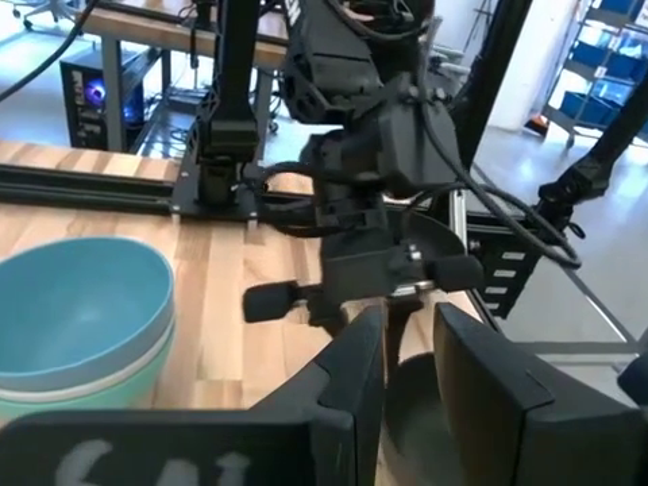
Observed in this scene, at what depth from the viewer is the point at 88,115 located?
2309mm

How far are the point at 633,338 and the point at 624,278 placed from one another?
1.978 feet

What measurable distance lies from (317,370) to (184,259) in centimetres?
54.4

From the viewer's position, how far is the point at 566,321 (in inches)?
80.17

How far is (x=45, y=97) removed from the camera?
2980mm

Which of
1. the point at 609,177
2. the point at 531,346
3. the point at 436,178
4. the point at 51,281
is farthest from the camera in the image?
the point at 531,346

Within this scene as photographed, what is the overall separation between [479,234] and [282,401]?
0.764 m

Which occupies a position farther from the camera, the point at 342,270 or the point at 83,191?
the point at 83,191

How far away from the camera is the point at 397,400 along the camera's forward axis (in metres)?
0.403

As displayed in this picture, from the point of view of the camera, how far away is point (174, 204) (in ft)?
2.116

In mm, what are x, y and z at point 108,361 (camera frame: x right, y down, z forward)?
(-142, 78, 302)

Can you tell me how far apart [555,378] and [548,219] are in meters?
0.827

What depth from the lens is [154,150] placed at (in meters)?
2.327

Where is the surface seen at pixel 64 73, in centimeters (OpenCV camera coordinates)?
(-125.6, -82.4, 224.8)

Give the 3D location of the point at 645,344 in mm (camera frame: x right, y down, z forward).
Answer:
(1055, 335, 1325)

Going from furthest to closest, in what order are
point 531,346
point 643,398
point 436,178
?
point 531,346 > point 643,398 > point 436,178

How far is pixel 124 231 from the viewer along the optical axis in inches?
24.20

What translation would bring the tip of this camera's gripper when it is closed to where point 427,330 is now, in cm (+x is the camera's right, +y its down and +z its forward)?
(11.3, 9.2, 44.4)

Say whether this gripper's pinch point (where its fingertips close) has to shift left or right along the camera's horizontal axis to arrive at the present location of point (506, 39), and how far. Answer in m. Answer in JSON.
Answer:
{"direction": "right", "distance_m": 0.229}

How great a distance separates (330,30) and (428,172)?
132 millimetres

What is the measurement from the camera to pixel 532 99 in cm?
464.2

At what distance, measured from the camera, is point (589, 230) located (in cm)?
296.8

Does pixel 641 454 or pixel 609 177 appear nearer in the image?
pixel 641 454

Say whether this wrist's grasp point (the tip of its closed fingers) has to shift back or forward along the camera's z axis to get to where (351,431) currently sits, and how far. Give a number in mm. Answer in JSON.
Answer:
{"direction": "back", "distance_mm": 56}

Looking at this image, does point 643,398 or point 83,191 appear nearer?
point 83,191

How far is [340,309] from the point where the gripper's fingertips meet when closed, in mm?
227

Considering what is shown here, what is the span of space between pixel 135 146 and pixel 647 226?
3.650m
